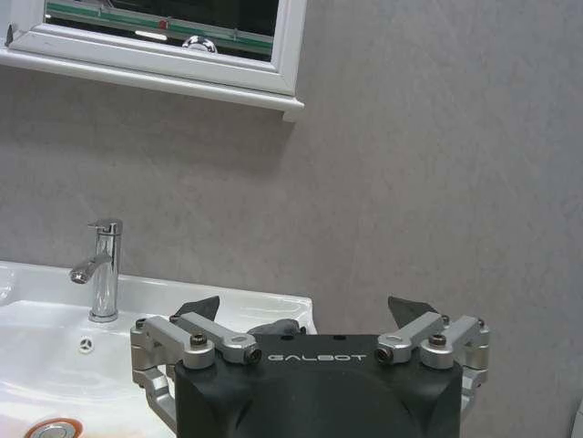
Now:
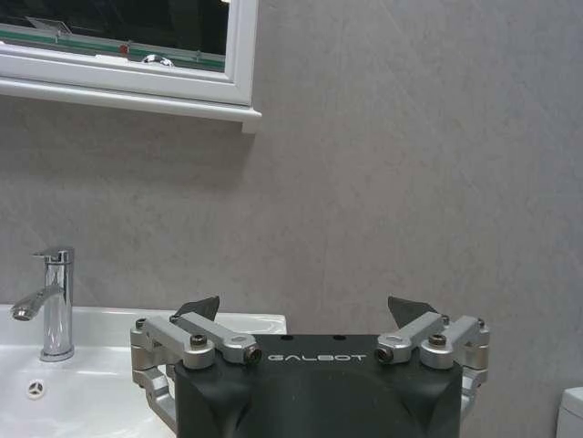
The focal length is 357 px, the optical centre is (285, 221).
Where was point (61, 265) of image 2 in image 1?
[111, 235]
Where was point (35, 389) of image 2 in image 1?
[86, 345]
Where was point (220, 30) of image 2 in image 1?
[269, 20]
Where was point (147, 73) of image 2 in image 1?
[196, 59]
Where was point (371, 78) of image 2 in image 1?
[413, 71]
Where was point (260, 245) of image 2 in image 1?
[293, 230]
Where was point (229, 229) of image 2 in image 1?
[263, 213]
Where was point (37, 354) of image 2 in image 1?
[87, 314]
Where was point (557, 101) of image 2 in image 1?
out of view
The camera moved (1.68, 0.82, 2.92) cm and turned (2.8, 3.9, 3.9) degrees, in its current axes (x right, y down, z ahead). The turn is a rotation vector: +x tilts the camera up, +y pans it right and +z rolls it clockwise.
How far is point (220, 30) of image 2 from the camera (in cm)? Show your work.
In image 1: (269, 20)
Lens distortion: small
Corrected for the turn = (269, 20) rotated by (-2.8, -3.9, -3.9) degrees = (232, 43)
Shift in y = 43 − 30 = 13 px
Pixels from centre = 43 − 221 = -178 px
Depth = (focal length × move down − pixels from centre × move ahead) / shift = (357 × 0.82 − (-178) × 2.92) / 13 = (292.74 − (-519.76)) / 13 = 812.5 / 13 = 62.5 cm
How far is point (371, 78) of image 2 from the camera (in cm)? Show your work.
In image 1: (413, 71)
Lens distortion: small
Corrected for the turn = (413, 71) rotated by (-2.8, -3.9, -3.9) degrees = (375, 87)
Shift in y = 87 − 78 = 9 px, too small to triangulate
Estimated depth ≈ 75.0 cm
